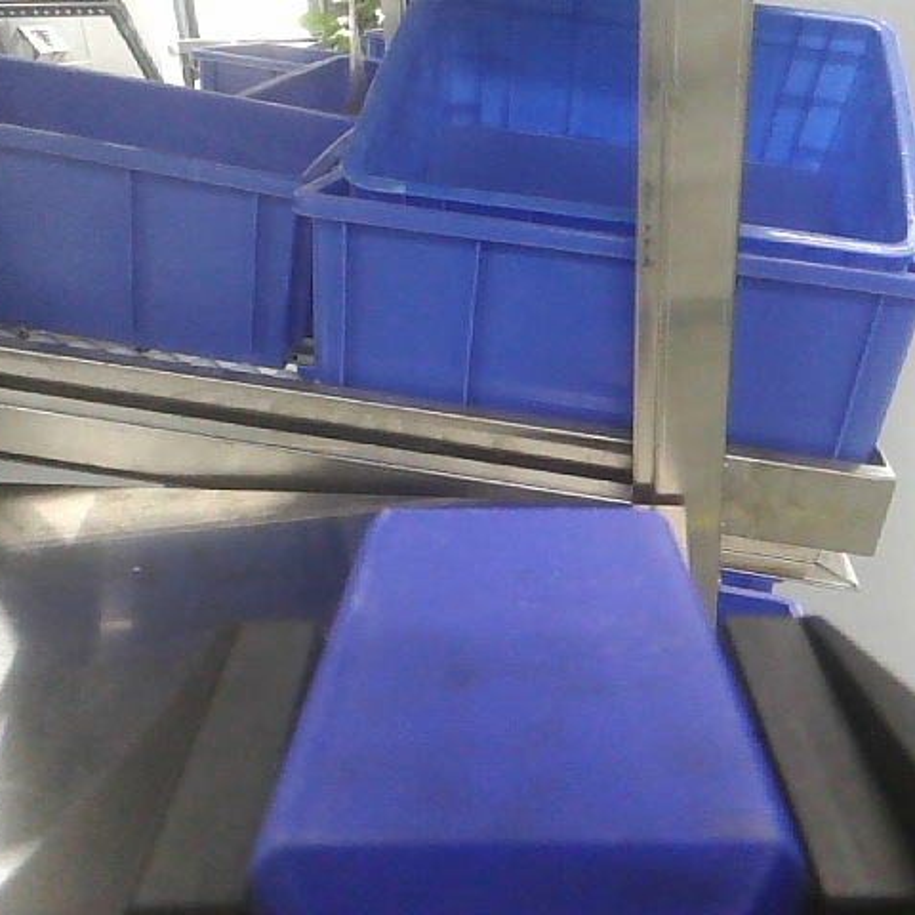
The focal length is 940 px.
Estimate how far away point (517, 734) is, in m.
0.086
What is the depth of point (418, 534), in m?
0.122
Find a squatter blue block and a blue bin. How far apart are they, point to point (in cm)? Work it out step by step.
Squatter blue block: at (527, 734), depth ≈ 8.6 cm
Blue bin: at (90, 204), depth ≈ 73.7 cm
Difference across the image ≈ 38.8 cm
Depth difference = 73.7 - 8.6 = 65.1 cm
Distance = √(difference across the image² + depth difference²) = √(38.8² + 65.1²) = 75.8 cm
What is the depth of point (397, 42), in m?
0.777
